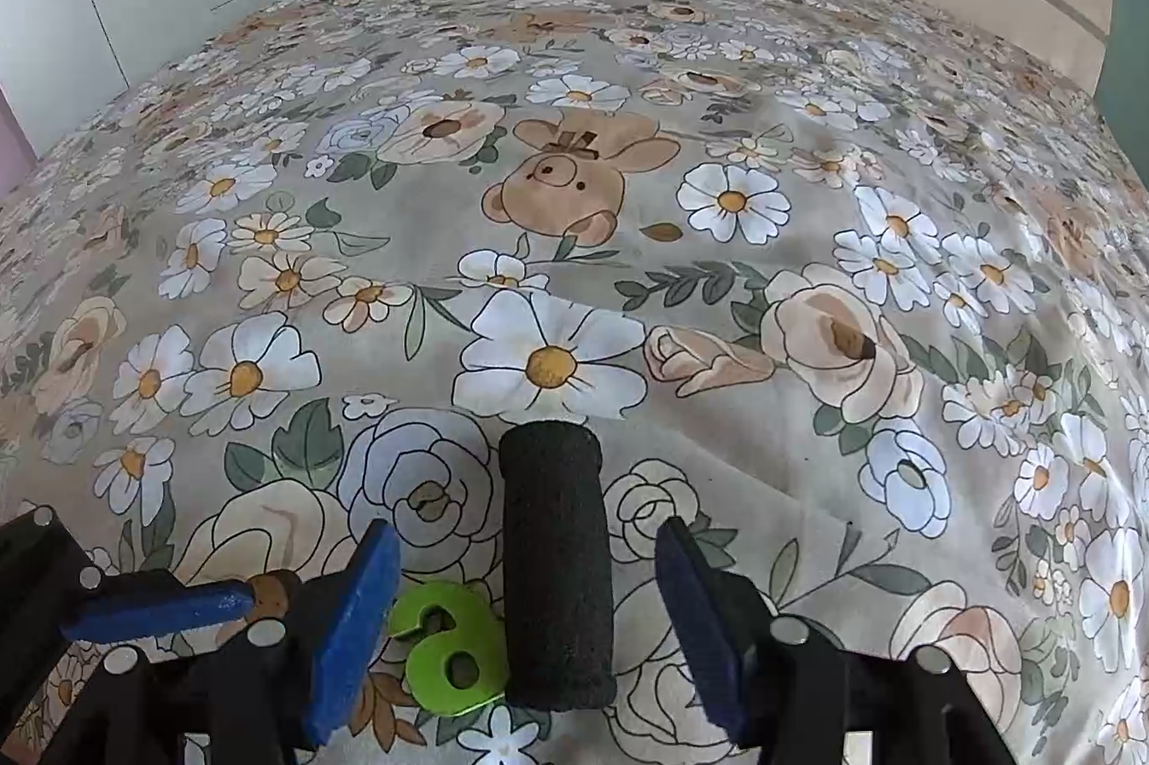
**Planning a pinch grasp: is the black foam cylinder at pixel column 556, row 570 narrower than the 0.041 m finger gap?**
yes

**depth check: the floral bedspread at pixel column 702, row 184 vs the black foam cylinder at pixel column 556, row 570, which is farther**
the floral bedspread

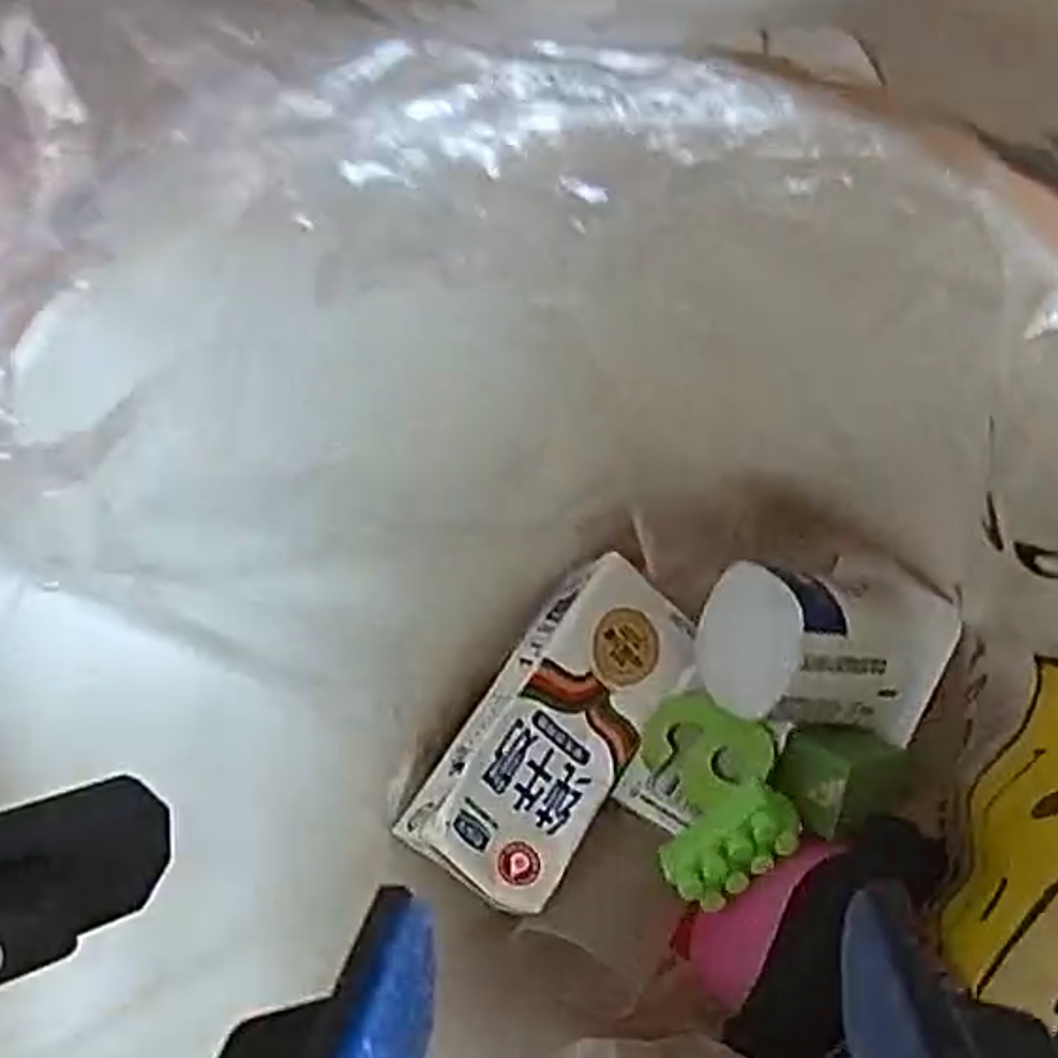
**Planning a pinch grasp: is the white milk carton at pixel column 524, row 770 narrower than the 0.07 m finger gap?**
yes

**depth check: the white milk carton at pixel column 524, row 770 vs the white trash bin at pixel column 196, row 577, which is farther**
the white milk carton

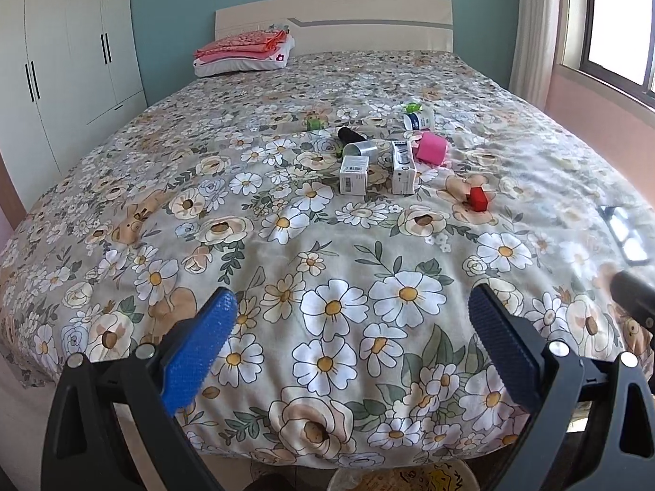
**Planning a pinch grasp: is the pink roll at pixel column 430, row 149 narrower than the 0.11 m finger gap?**
yes

**depth check: the black cylinder at pixel column 350, row 135 vs the floral cover at pixel column 351, row 253, which is farther**
the black cylinder

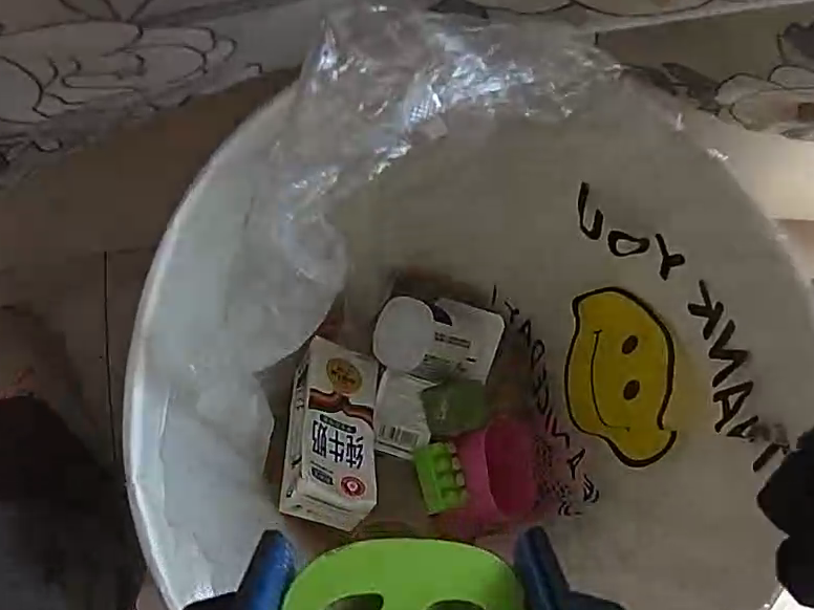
**Planning a pinch grasp: is the milk carton at pixel column 334, row 444 narrower than the 0.1 m finger gap?**
yes

**depth check: the white trash bin at pixel column 768, row 240 vs the milk carton at pixel column 334, row 444, which is farther**
the milk carton

